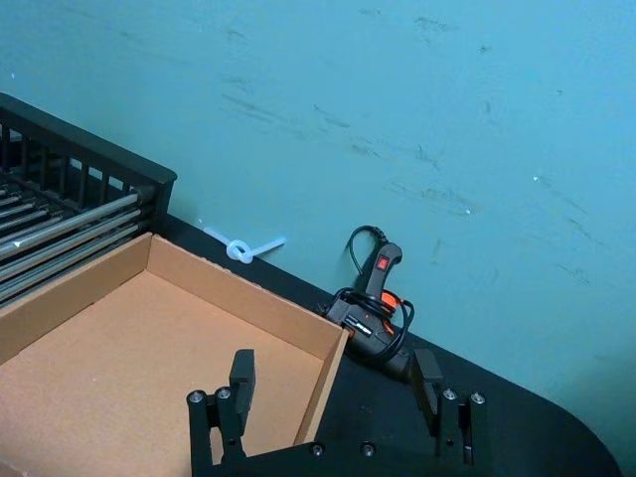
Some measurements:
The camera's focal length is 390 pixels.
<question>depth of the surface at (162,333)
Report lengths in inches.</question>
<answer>Around 12.3 inches.</answer>
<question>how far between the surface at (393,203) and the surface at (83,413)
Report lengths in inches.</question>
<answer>Roughly 11.7 inches in a straight line.</answer>
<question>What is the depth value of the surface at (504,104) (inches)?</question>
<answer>Roughly 12.8 inches from the viewpoint.</answer>
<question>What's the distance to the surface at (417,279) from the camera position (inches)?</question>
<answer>15.8 inches from the camera.</answer>
